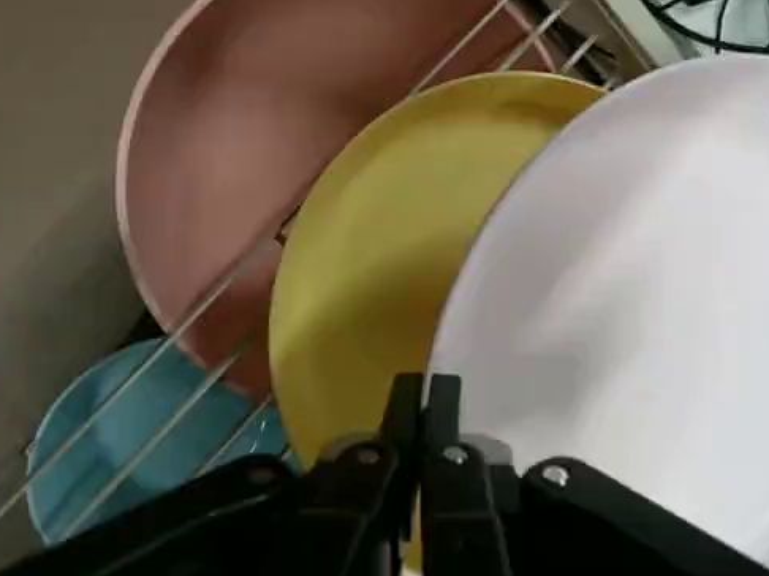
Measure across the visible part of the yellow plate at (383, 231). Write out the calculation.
Physical span ~ 13.6 cm
Edges: (282, 411), (500, 73)
Span in the image = sqrt((500 - 282)**2 + (411 - 73)**2) = 402 px
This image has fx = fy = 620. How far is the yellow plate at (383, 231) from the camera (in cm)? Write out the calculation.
Depth = focal length * physical span / span in the image = 620 * 13.6 / 402 = 21.0 cm
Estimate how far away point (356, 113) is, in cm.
34.7
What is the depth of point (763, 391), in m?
0.204
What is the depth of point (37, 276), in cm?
32.5
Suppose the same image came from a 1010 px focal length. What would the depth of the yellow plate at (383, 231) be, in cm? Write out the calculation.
Depth = focal length * physical span / span in the image = 1010 * 13.6 / 402 = 34.2 cm
